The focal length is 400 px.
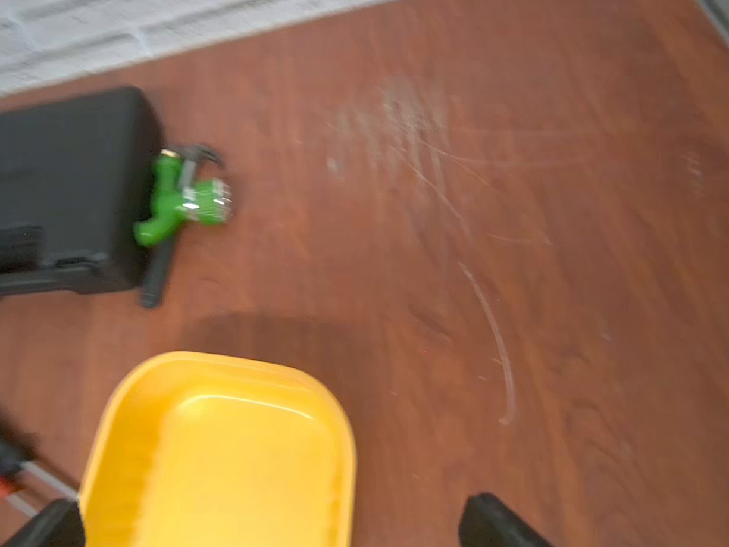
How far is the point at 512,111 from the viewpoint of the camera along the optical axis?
0.428m

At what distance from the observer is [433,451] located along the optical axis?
29.6 cm

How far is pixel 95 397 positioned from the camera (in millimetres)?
295

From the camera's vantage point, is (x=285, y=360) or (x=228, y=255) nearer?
(x=285, y=360)

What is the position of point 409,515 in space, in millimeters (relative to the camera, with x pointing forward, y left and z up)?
(278, -28, -154)

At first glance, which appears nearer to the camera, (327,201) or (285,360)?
(285,360)

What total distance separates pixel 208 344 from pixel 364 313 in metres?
0.134

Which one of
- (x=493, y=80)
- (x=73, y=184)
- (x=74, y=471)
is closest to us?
(x=74, y=471)

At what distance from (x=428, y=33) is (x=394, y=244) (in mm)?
252

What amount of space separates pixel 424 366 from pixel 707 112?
13.03 inches

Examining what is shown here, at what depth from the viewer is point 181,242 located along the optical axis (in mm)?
358

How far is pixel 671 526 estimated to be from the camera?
0.290 metres

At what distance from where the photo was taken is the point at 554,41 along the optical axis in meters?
0.467

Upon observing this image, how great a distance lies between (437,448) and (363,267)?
0.143 m

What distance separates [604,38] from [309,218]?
0.342 meters

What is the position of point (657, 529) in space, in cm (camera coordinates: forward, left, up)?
(28.9, -17.7, -15.0)

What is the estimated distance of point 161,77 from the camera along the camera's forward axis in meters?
0.461

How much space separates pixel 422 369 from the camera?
1.049ft

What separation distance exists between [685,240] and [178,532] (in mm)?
437

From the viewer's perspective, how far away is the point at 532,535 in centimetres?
8.4

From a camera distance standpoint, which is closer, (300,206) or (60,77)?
(300,206)

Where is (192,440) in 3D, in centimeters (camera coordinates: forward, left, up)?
(28.3, 13.2, -12.0)

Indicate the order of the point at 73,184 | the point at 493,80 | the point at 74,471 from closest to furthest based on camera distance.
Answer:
the point at 74,471
the point at 73,184
the point at 493,80
